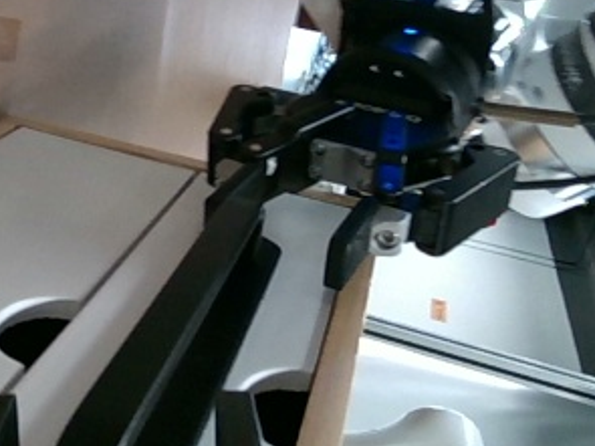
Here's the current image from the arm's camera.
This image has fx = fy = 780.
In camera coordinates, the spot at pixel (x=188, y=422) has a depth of 21.9 centimeters.
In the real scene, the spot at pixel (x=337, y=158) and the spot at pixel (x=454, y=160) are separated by 4.9 centimeters, point to point.
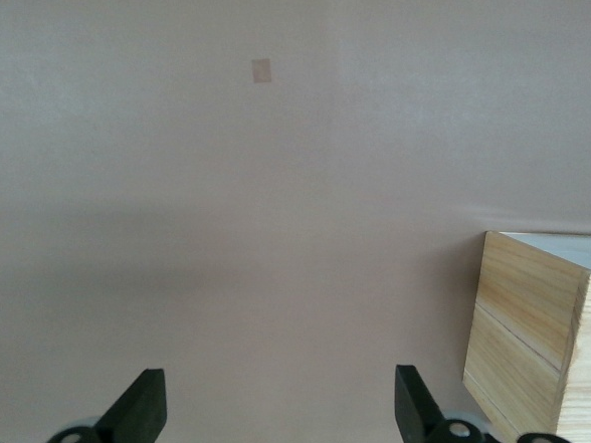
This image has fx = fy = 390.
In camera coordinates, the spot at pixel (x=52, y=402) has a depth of 61.0 centimeters.
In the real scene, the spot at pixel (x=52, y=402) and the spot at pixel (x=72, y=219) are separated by 29.7 centimeters, point to point.
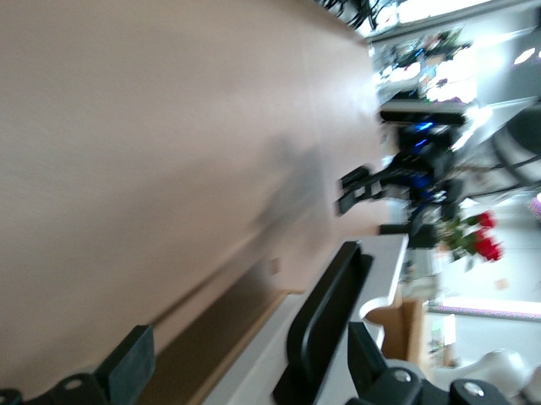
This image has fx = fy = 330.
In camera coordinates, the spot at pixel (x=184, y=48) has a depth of 35.4 centimeters.
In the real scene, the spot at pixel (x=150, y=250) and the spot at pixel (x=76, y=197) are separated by 8.2 centimeters, point to point.
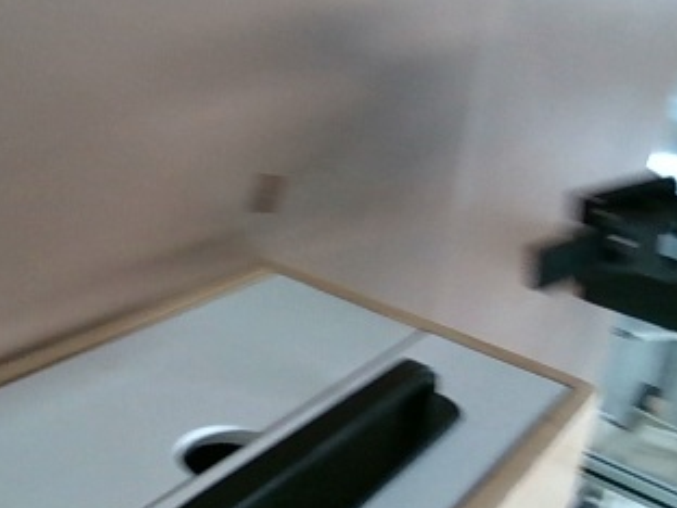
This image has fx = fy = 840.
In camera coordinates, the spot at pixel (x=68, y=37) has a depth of 34.4 centimeters.
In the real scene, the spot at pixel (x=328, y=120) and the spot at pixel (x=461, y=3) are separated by 18.2 centimeters, point to point.
